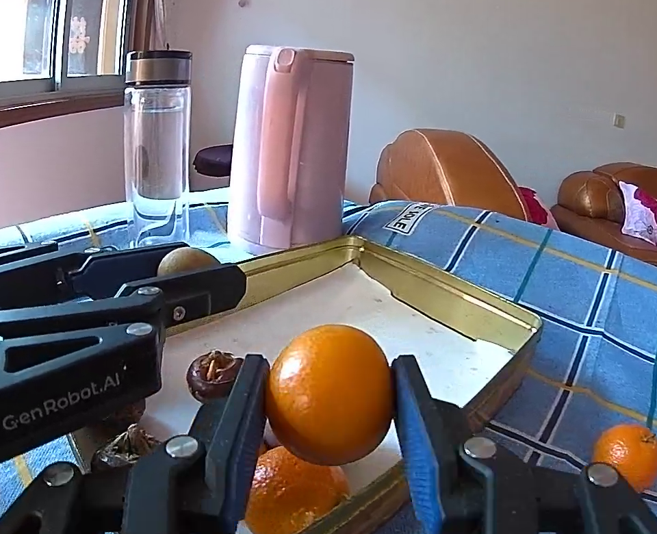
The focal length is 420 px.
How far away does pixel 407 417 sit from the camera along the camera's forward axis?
95 mm

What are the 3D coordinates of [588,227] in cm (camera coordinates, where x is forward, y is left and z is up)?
(199.2, -142.9, 21.0)

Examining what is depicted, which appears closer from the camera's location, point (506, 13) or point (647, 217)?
point (647, 217)

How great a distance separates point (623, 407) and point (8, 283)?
1.241 feet

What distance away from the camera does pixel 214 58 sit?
88.47 inches

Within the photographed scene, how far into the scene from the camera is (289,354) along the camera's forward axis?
0.358 feet

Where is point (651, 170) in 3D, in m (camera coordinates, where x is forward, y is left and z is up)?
(2.120, -2.142, 0.627)

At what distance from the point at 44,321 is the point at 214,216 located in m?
0.430

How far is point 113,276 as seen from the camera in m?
0.155

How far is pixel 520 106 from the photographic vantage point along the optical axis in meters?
2.248

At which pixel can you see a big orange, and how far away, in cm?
(328, 392), 9.9 cm

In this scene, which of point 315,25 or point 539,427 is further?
point 315,25

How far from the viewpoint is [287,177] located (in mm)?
373

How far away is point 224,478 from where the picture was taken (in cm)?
7.1

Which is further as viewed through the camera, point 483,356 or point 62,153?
point 62,153

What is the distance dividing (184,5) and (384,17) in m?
1.215

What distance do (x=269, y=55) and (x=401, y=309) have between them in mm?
271

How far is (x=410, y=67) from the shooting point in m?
2.220
